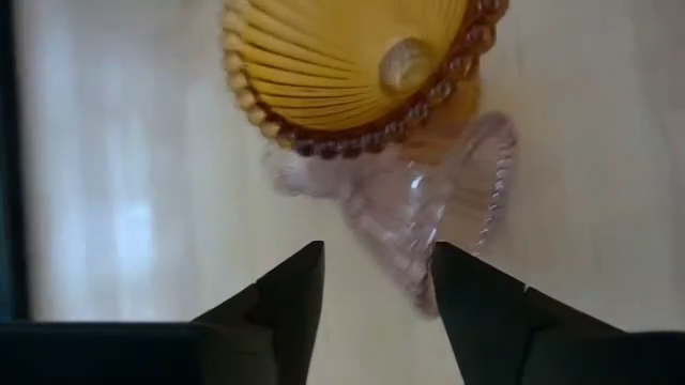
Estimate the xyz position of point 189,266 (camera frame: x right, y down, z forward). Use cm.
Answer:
(-10.3, 4.7, 22.9)

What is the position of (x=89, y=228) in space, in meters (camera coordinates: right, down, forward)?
(-0.216, 0.027, 0.289)

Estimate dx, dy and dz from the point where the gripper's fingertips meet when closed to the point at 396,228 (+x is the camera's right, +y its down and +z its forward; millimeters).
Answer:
(14, -4, 53)

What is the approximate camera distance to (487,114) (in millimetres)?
143

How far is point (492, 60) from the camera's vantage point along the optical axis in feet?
0.469

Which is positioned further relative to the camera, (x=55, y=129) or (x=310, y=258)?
(x=55, y=129)

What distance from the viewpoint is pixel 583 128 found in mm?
128

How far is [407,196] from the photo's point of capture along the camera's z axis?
160mm

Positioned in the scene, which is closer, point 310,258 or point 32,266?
point 310,258

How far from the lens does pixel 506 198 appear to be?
0.140 metres

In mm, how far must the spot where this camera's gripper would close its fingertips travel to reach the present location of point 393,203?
57

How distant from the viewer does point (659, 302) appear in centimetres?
11.8

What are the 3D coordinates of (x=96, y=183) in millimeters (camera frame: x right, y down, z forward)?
(-205, -11, 283)

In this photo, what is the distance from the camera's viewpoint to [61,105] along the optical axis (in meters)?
0.311

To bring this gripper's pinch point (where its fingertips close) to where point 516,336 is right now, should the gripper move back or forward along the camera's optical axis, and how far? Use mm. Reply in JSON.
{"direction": "back", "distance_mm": 47}

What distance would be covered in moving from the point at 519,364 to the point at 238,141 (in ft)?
0.616

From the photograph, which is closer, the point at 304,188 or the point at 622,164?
the point at 622,164

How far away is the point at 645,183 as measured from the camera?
12.0 centimetres

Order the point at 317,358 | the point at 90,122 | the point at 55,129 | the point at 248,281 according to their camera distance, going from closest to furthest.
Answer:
the point at 317,358 < the point at 248,281 < the point at 90,122 < the point at 55,129

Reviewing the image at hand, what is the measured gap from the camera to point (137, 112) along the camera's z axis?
10.15 inches

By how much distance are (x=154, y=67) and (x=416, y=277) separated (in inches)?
9.16

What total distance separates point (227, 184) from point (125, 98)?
129 millimetres

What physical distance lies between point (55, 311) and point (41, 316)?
0.091 feet

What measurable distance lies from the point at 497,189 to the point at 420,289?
5.5 cm

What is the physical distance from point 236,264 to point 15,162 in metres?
0.300

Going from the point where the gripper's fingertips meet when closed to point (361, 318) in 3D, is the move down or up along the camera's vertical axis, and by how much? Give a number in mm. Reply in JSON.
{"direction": "down", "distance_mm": 41}

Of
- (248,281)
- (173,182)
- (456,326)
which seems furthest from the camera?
(173,182)
